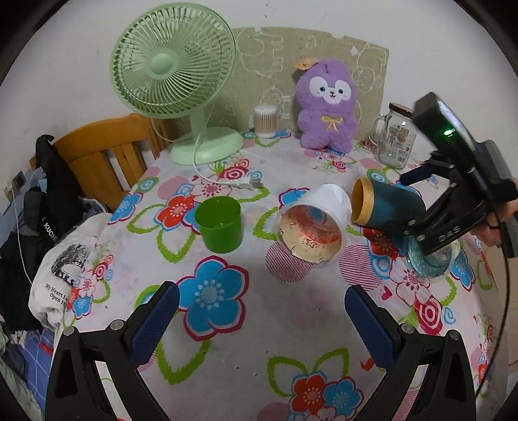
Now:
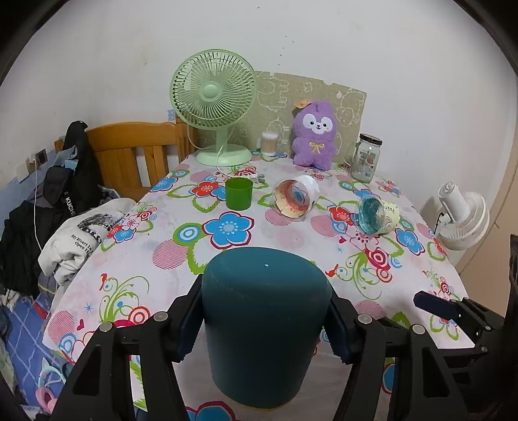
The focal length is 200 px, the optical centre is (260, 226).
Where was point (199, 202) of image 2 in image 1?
[166, 240]
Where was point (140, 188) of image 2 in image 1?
[121, 193]
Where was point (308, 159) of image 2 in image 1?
[322, 139]
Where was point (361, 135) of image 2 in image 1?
[392, 105]
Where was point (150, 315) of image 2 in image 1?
out of view
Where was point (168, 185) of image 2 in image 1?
[130, 208]
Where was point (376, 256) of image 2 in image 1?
[427, 311]
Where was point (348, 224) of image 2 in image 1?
[393, 259]
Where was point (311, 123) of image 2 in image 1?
[322, 89]
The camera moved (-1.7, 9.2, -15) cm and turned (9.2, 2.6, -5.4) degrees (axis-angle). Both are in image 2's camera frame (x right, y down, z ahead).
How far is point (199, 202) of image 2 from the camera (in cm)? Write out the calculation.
Match in image 1: (166, 240)
Lens distortion: too large to triangulate
Depth: about 38.3 cm
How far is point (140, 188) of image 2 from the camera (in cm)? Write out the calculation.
Match in image 1: (121, 193)
Lens distortion: too large to triangulate
Depth: about 76.5 cm
